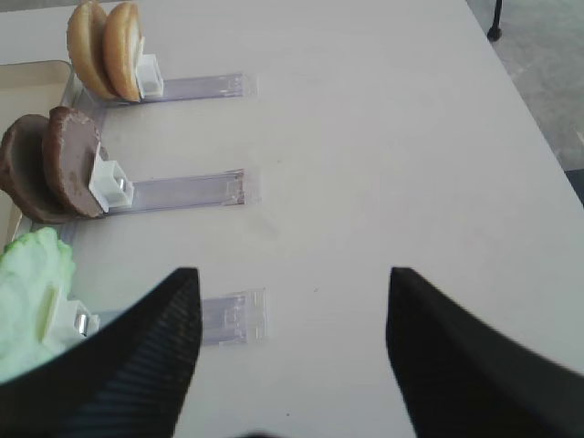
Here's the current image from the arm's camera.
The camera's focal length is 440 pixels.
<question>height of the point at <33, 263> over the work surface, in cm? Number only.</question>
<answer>8.4</answer>
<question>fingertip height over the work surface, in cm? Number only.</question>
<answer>20.6</answer>
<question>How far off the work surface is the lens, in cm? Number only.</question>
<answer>31.9</answer>
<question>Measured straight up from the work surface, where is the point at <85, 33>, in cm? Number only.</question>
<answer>9.0</answer>
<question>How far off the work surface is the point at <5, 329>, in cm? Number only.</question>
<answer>9.3</answer>
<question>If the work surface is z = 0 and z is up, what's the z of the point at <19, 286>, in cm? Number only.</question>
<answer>9.1</answer>
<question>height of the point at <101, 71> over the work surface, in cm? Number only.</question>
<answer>5.7</answer>
